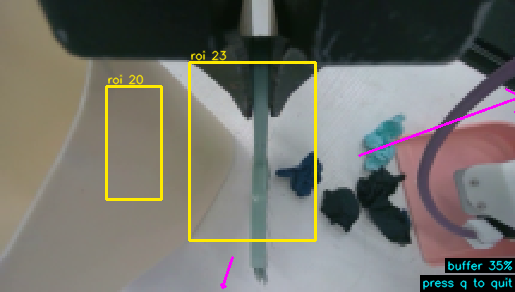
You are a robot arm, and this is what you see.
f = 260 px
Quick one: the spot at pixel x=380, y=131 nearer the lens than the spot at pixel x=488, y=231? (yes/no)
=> no
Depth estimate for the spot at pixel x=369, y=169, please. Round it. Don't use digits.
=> thirty-one centimetres
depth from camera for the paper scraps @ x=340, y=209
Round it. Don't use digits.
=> twenty-nine centimetres
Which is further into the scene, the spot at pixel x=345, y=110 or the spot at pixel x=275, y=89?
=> the spot at pixel x=345, y=110
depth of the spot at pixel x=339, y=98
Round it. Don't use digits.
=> thirty-three centimetres
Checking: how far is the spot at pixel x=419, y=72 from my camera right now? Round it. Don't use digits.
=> thirty-two centimetres
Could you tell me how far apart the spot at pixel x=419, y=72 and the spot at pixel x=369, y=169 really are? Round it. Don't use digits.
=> fourteen centimetres
